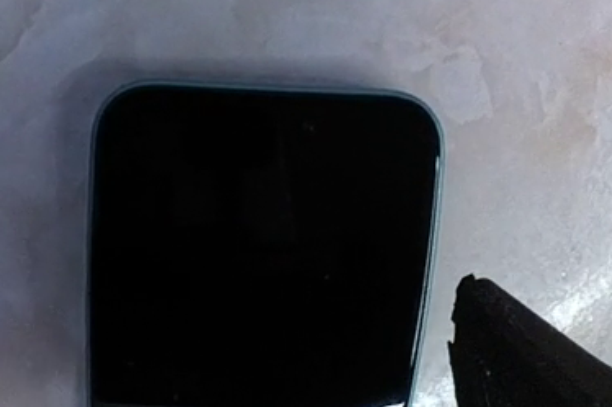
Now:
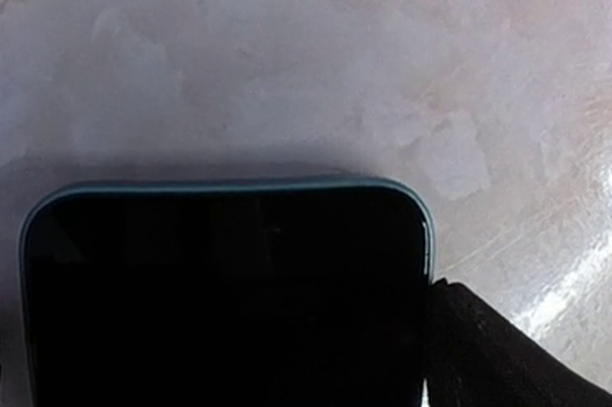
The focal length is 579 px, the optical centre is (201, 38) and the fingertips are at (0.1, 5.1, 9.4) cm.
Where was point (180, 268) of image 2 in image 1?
[226, 155]
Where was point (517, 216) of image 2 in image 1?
[517, 144]
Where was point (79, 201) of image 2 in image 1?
[144, 91]
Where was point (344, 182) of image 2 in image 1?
[370, 91]
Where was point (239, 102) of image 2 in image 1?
[279, 23]
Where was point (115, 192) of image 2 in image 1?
[177, 85]
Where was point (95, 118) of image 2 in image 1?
[158, 30]
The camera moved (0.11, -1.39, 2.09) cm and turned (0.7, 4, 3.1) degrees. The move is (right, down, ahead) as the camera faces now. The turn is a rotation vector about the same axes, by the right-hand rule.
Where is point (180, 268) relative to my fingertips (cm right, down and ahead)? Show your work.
Same point in image 1: (226, 155)
Lens distortion: too large to triangulate
Depth by eye: about 9.0 cm
Right of the camera: about -0.3 cm
Down from the camera: about 3.8 cm
From the fingertips = (right, down, depth) - fingertips = (-0.3, 3.8, 9.0) - (0.1, 5.1, 9.4) = (-0.4, -1.3, -0.4) cm
Is that point where the fingertips would close? maybe
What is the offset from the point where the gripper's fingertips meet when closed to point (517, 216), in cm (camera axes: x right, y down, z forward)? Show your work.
Same point in image 1: (517, 144)
Lens distortion: too large to triangulate
Depth by eye: about 10.3 cm
Right of the camera: about 6.5 cm
Down from the camera: about 3.7 cm
From the fingertips = (right, down, depth) - fingertips = (6.5, 3.7, 10.3) - (0.1, 5.1, 9.4) = (6.4, -1.4, 0.9) cm
Is that point where the fingertips would close? no
